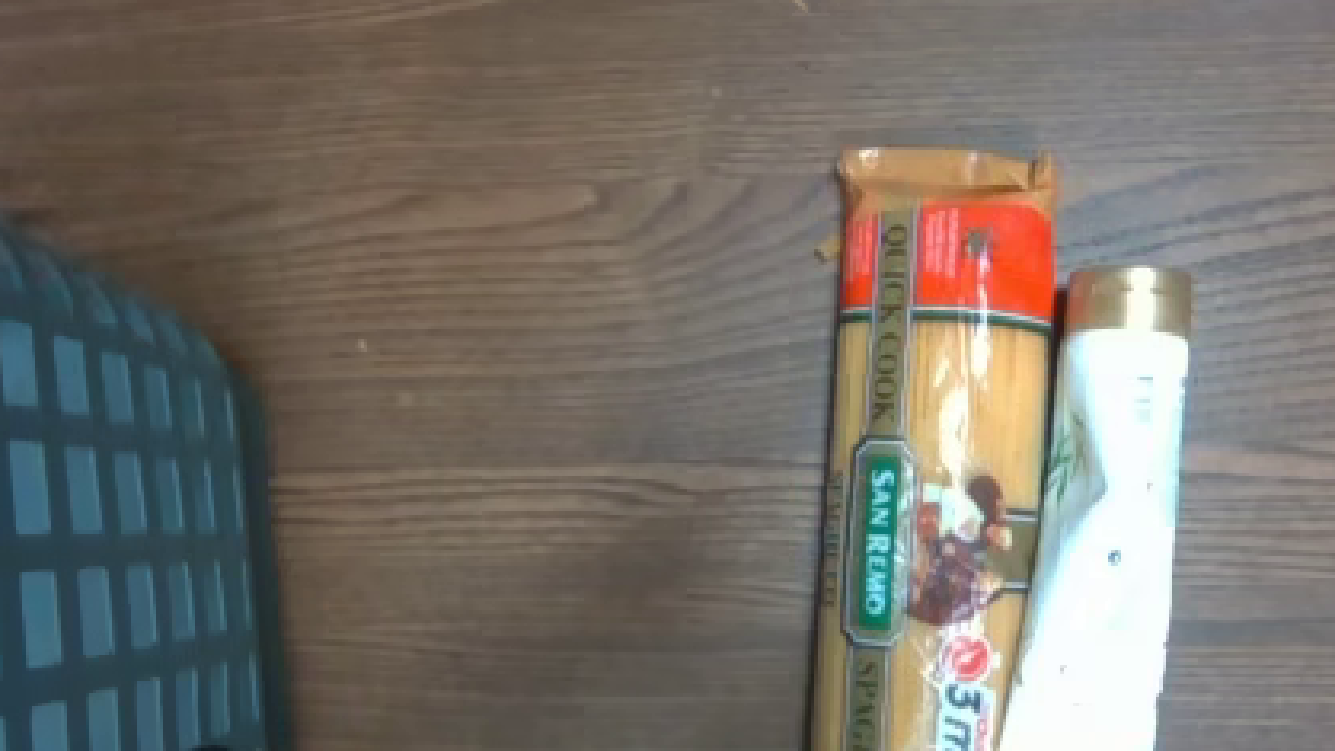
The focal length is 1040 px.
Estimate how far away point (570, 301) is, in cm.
45.2
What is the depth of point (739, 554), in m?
0.440
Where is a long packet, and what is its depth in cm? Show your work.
Location: (934, 484)
Endpoints: (826, 545), (1030, 558)
Span in pixels = √((1030 - 826)² + (558 - 545)²) = 204 px
Actual span ≈ 7.9 cm
Depth = focal length × actual span / span in pixels = 1040 × 7.9 / 204 = 40.3 cm
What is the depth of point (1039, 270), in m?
0.413
